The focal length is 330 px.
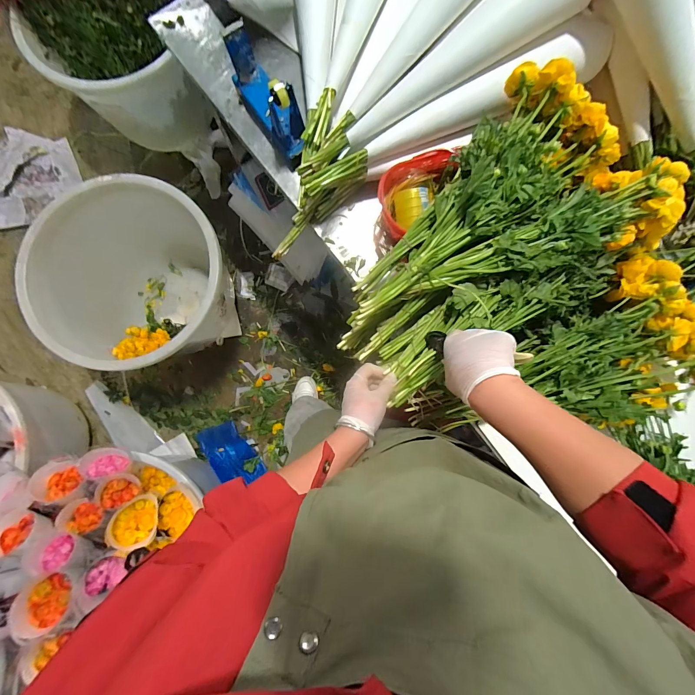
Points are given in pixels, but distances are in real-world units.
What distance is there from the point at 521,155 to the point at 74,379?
5.647 feet

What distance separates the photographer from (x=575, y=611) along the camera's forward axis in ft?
0.524

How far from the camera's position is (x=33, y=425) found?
103.6cm

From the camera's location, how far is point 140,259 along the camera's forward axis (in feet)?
4.326

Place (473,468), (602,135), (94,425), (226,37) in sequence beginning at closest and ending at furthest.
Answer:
(473,468) → (602,135) → (226,37) → (94,425)

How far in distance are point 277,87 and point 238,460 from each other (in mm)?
1229

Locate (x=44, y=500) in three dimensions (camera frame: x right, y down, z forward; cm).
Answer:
(-79.7, 40.3, 86.3)

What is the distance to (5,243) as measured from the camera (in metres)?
1.523

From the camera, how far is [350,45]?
1.893 feet

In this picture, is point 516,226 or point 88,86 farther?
point 88,86

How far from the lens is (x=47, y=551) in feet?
2.611

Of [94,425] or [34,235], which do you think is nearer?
[34,235]

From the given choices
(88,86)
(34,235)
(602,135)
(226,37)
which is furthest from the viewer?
(88,86)

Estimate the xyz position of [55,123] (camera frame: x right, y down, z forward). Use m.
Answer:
(-1.394, -1.070, 1.565)

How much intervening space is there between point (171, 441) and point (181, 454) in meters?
0.066

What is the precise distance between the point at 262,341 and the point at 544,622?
1315 mm

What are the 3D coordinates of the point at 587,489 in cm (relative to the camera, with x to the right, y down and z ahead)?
(20.1, 11.9, 27.4)

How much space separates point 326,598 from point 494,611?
0.088m

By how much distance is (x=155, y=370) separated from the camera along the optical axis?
1.386m

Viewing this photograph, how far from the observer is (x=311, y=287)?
4.575 feet

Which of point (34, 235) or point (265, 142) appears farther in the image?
point (34, 235)

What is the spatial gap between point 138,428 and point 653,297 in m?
1.611

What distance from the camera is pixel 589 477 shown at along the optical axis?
0.904 ft
